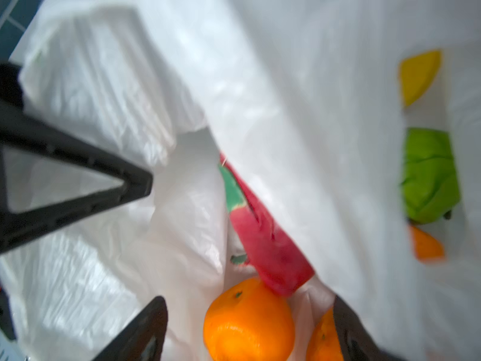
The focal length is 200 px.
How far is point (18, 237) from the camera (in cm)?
9.1
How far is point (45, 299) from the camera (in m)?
0.118
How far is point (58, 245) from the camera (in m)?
0.119
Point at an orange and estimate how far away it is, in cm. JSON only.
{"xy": [247, 319], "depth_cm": 14.7}
